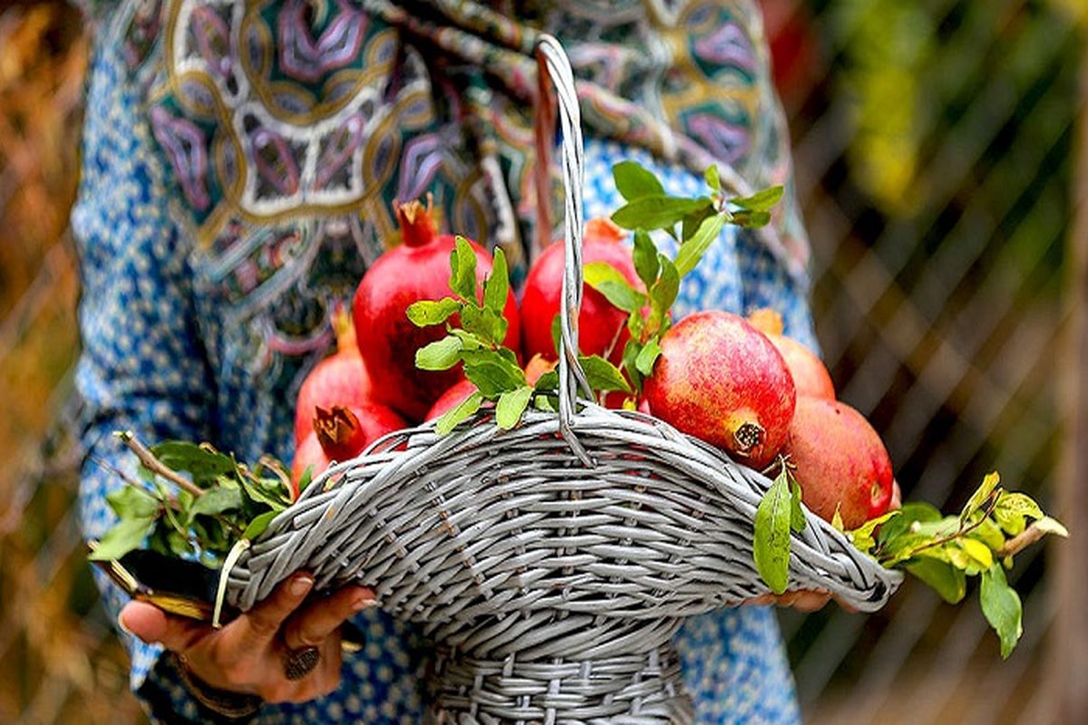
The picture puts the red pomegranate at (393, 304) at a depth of 4.3 feet.
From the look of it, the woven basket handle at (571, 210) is 4.0 feet from the camera.
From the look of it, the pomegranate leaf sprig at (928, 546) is 4.2 feet from the camera.
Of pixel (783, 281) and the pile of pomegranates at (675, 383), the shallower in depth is the pile of pomegranates at (675, 383).
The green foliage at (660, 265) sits 4.2 feet from the camera.
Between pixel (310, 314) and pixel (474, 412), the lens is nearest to pixel (474, 412).
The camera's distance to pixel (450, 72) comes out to 5.1 feet.
